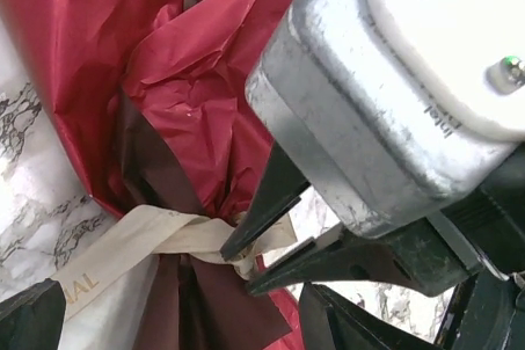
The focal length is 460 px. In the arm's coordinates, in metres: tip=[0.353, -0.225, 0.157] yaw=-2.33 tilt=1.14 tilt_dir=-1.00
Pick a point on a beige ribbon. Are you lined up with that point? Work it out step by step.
Beige ribbon: at (152, 231)
Going straight down, the gripper lands at: (85, 312)
Offset right in the picture: about 0.022 m
Offset up in the picture: about 0.042 m
Picture right, in the arm's axes = (cos(yaw), sin(yaw)) = (cos(-2.33), sin(-2.33)) = (-0.688, -0.725)
Picture up, in the arm's axes = (-sin(yaw), cos(yaw)) = (0.725, -0.688)
Move = offset right * picture right + offset up * picture up = 0.022 * (-0.688, -0.725) + 0.042 * (0.725, -0.688) = (0.015, -0.045) m
New position = tip + move = (0.353, -0.225) + (0.015, -0.045) = (0.368, -0.270) m
Length of the move = sqrt(0.015^2 + (-0.045)^2) = 0.047 m
Lined up (within 0.02 m)? 0.047 >= 0.02, so no
